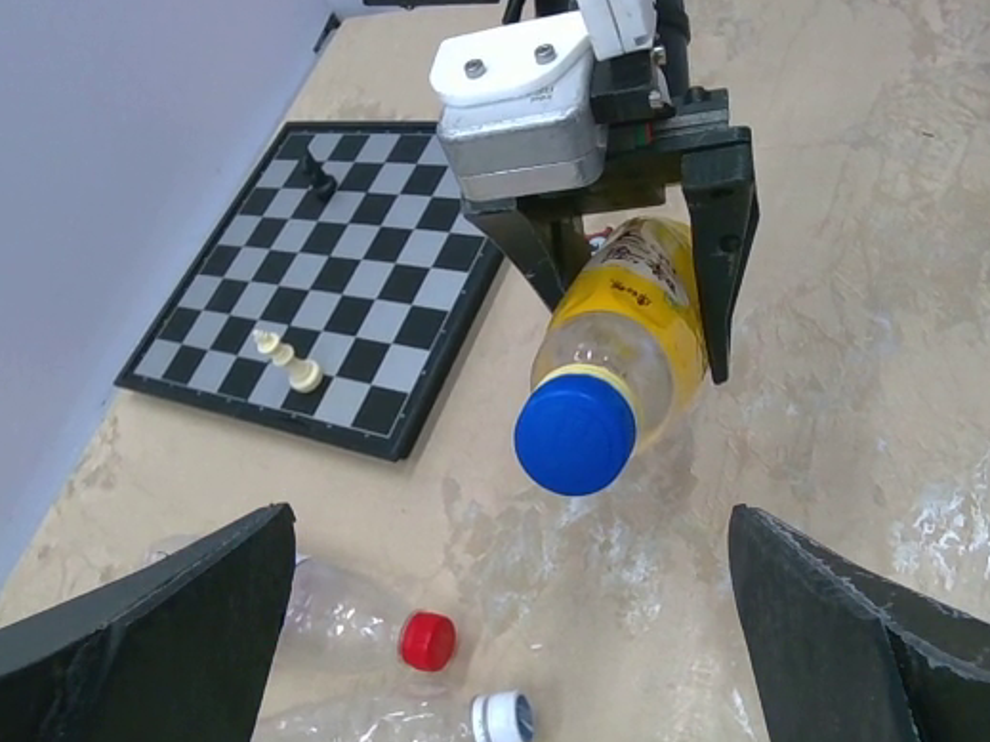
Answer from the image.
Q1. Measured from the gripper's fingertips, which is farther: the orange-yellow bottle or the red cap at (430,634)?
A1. The red cap.

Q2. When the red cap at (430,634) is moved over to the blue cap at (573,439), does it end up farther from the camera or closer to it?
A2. Closer.

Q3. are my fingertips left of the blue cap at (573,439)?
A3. Yes.

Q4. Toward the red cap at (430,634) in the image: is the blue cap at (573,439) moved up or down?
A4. Down.

